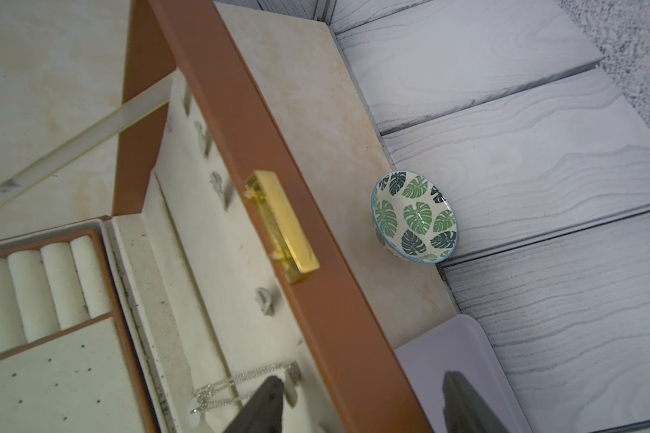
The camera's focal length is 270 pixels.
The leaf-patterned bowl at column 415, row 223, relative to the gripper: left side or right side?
Right.

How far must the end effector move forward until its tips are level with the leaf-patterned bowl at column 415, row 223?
Approx. 28.2 cm.

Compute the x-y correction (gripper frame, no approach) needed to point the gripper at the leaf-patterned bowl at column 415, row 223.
Right 7.4 cm, then down 8.4 cm.

